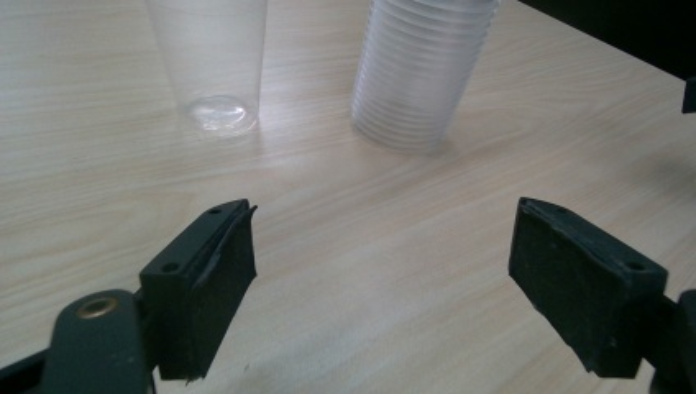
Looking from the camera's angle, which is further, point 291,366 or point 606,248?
point 291,366

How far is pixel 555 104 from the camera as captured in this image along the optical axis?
329mm

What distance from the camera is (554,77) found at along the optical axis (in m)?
0.371

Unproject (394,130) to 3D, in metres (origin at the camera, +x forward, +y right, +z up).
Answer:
(0.224, 0.029, 0.042)

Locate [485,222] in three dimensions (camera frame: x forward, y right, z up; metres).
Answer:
(0.204, 0.078, -0.014)

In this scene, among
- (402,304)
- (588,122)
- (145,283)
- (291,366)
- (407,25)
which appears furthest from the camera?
(588,122)

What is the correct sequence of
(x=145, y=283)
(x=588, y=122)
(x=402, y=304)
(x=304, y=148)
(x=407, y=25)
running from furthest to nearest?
(x=588, y=122) → (x=304, y=148) → (x=407, y=25) → (x=402, y=304) → (x=145, y=283)

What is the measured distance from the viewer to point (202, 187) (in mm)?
187

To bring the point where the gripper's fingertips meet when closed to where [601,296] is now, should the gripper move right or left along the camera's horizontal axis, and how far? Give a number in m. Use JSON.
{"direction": "right", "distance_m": 0.039}

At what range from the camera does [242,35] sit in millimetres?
182

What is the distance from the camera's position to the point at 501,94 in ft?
1.058

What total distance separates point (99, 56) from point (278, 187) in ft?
0.597

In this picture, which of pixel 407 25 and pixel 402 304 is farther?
pixel 407 25

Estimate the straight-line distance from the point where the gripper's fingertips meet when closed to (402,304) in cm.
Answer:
6.3

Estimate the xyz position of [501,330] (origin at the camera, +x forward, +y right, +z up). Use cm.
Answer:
(15.8, 6.8, -6.0)

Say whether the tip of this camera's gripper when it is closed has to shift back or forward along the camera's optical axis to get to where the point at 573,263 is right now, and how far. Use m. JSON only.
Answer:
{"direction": "back", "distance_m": 0.039}

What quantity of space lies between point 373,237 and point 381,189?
0.119 feet

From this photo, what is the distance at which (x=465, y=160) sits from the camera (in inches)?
9.56

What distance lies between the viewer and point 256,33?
0.189 m

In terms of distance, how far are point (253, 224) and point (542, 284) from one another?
13.1cm

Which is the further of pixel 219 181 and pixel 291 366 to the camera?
pixel 219 181

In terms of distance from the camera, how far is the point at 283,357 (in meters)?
0.135

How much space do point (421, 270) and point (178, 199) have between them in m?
0.126

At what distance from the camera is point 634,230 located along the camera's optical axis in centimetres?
22.2

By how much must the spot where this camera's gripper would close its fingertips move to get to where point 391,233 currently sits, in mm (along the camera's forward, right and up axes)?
(73, 13, -12)

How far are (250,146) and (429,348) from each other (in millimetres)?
148

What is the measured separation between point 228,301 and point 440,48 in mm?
165
